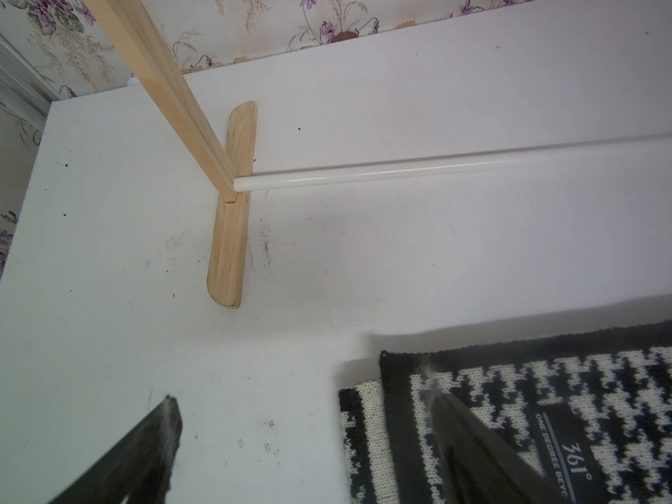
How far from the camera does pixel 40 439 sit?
22.2 centimetres

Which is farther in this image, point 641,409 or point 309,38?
point 309,38

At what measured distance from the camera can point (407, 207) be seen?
0.921ft

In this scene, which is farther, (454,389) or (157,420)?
(454,389)

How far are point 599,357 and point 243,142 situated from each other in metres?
0.347

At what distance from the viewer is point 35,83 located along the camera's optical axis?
357 millimetres

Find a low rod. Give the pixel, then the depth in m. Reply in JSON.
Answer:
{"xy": [434, 167], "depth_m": 0.287}

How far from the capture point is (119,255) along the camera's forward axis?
0.278 meters

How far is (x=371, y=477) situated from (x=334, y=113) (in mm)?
321

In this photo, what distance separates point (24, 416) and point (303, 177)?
0.329m

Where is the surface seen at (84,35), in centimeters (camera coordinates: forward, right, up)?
(33.4, -32.8, 26.5)

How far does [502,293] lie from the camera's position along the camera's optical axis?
0.820 ft

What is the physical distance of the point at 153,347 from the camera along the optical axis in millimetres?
245

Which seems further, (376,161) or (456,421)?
(376,161)

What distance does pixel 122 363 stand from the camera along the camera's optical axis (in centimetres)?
24.1

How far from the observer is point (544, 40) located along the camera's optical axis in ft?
1.131

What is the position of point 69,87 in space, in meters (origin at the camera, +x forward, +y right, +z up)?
(0.383, -0.400, 0.231)

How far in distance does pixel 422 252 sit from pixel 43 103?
54.9 cm
